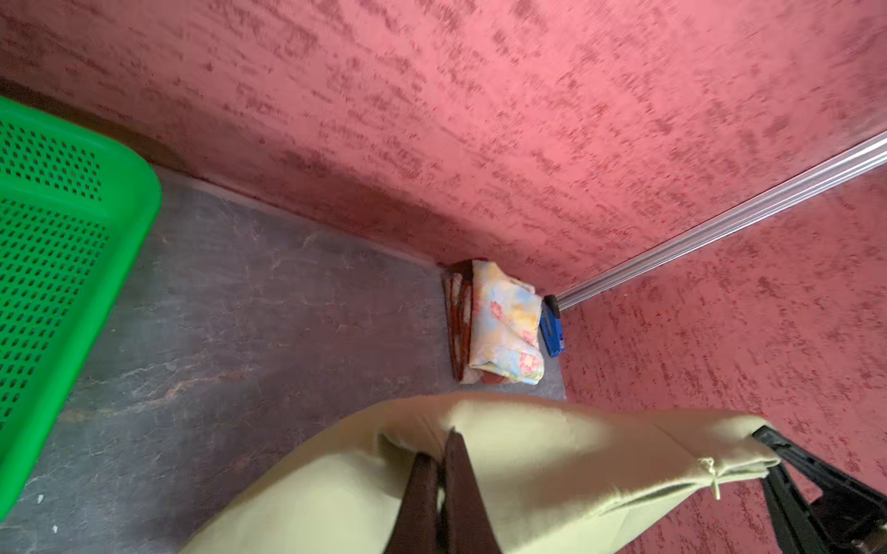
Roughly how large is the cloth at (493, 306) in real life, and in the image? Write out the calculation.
True span ≈ 22.8 cm
Edge pixels: (492, 262), (495, 374)
Apparent span = √((495 - 492)² + (374 - 262)²) = 112 px
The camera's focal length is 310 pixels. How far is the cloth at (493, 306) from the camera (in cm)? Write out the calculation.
Distance = focal length × true span / apparent span = 310 × 22.8 / 112 = 63.1 cm
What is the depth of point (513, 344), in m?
0.635
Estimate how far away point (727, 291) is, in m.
0.647
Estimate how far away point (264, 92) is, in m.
0.390
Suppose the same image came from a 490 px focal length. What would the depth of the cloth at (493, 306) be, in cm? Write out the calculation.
Distance = focal length × true span / apparent span = 490 × 22.8 / 112 = 99.8 cm
